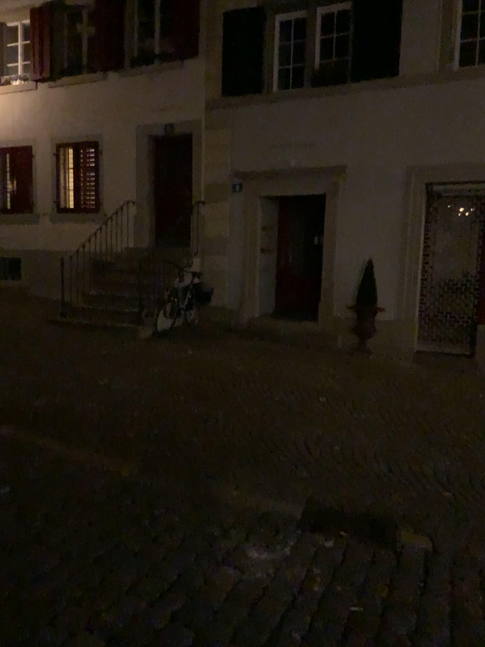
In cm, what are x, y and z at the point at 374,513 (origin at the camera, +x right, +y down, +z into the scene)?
(82, 122, 334)

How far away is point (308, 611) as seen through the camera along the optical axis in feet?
7.46

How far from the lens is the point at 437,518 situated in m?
3.36

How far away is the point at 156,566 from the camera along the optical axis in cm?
249

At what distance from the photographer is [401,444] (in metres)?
4.60

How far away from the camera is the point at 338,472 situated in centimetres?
393

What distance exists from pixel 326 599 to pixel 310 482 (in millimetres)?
1321

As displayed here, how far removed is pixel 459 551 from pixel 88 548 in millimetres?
1993

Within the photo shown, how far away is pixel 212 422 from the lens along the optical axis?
4781 mm

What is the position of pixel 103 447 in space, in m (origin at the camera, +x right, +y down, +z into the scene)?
(-1.02, 0.96, 3.96)

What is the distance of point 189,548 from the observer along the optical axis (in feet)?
8.84

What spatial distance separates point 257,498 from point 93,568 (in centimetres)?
123

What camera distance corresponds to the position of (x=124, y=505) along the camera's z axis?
3072 mm

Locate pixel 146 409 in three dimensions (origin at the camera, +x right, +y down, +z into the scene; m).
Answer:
(-0.88, 0.86, 4.96)

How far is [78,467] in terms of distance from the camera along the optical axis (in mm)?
3553
